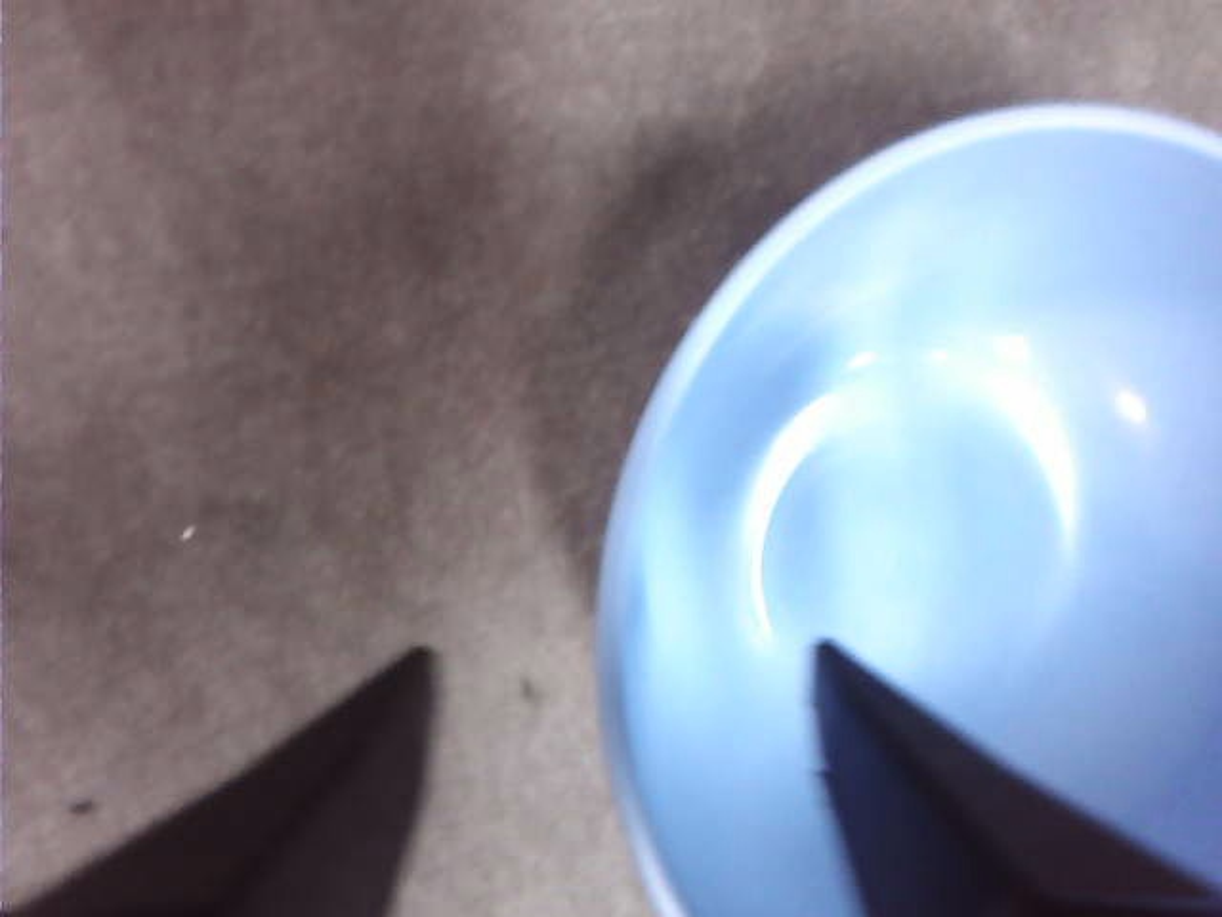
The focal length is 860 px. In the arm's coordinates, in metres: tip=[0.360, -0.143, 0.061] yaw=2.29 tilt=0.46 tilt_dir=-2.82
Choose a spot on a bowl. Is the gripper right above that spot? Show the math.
Bowl: at (955, 480)
Spot straight below the gripper: (632, 668)
Offset right in the picture: about 0.066 m
Offset up in the picture: about 0.027 m
Picture right, in the arm's axes = (cos(yaw), sin(yaw)) = (cos(2.29), sin(2.29)) = (-0.659, 0.752)
Picture up, in the arm's axes = (-sin(yaw), cos(yaw)) = (-0.752, -0.659)
Move = offset right * picture right + offset up * picture up = 0.066 * (-0.659, 0.752) + 0.027 * (-0.752, -0.659) = (-0.064, 0.032) m
Target = tip + move = (0.360, -0.143) + (-0.064, 0.032) = (0.296, -0.111) m
Distance to move = sqrt((-0.064)^2 + 0.032^2) = 0.072 m
Lined up (within 0.02 m)? 0.072 >= 0.02, so no
